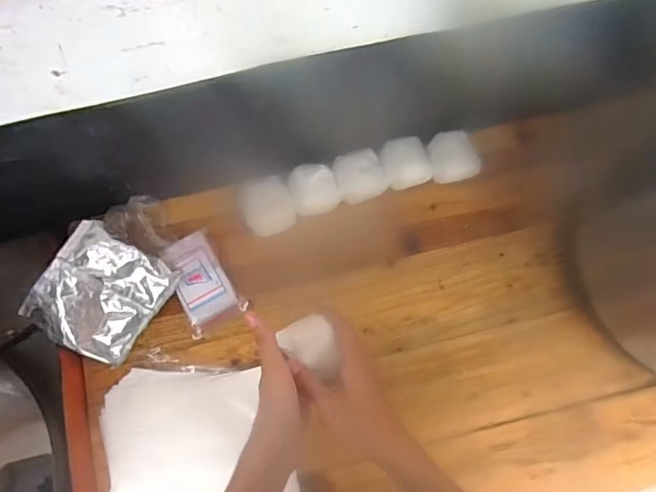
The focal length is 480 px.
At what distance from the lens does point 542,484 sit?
2.127ft

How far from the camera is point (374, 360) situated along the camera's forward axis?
701mm

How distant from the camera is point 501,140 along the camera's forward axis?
2.618ft

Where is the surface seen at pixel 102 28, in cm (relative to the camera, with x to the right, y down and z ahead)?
(-20.4, -19.6, 44.6)

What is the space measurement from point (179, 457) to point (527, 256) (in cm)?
58.4

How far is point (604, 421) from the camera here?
67.3cm

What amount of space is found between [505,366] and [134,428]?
537mm

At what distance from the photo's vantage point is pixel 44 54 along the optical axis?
45.9 centimetres

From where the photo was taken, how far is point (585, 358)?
698 millimetres

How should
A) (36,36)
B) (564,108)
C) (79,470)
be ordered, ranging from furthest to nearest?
1. (564,108)
2. (79,470)
3. (36,36)

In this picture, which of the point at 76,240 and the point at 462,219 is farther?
the point at 462,219

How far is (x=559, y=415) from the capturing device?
0.68m

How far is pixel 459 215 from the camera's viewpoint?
74.0cm

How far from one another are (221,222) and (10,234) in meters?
0.32

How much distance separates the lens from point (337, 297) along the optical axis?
0.73 m

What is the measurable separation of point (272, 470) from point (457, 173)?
0.53 metres

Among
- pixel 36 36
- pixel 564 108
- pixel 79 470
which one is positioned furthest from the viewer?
pixel 564 108

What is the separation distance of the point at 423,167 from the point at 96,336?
0.55 metres

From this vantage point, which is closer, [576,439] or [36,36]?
[36,36]

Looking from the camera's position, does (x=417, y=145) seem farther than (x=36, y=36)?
Yes

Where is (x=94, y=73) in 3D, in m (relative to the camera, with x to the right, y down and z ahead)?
(-0.236, -0.174, 0.498)

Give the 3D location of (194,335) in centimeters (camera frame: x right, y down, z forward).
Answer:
(-19.8, 13.4, 71.9)

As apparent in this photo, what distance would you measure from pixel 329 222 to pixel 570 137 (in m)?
0.41
